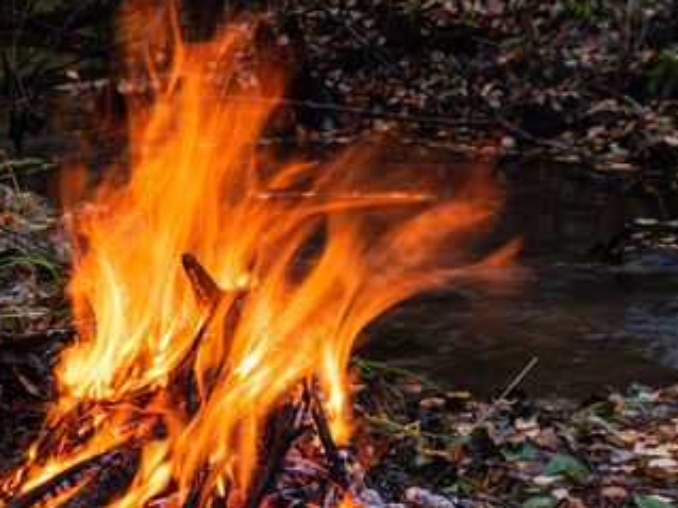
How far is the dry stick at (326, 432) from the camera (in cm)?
280.5
